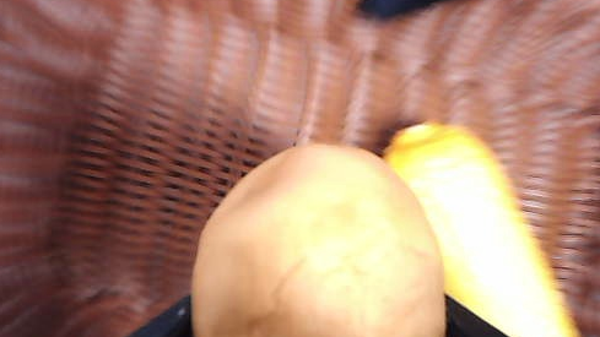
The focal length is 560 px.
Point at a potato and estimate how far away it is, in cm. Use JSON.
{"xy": [319, 332], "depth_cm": 9.1}
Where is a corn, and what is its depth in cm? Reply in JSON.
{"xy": [486, 246], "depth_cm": 23.5}
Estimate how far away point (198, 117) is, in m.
0.233
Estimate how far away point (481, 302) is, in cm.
23.3
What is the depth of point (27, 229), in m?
0.214
